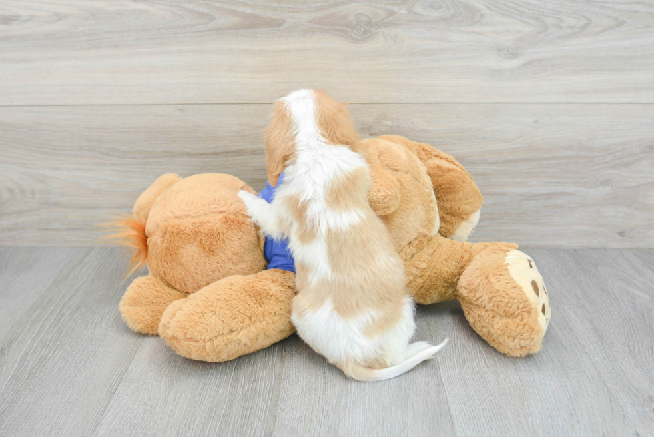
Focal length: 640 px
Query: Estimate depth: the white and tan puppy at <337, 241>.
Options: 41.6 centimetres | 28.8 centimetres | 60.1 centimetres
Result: 60.1 centimetres
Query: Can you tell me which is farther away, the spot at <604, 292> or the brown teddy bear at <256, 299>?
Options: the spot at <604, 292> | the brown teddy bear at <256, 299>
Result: the spot at <604, 292>
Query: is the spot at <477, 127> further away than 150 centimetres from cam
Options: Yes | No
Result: No
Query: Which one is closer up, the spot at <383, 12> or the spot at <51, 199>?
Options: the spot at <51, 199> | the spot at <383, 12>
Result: the spot at <383, 12>
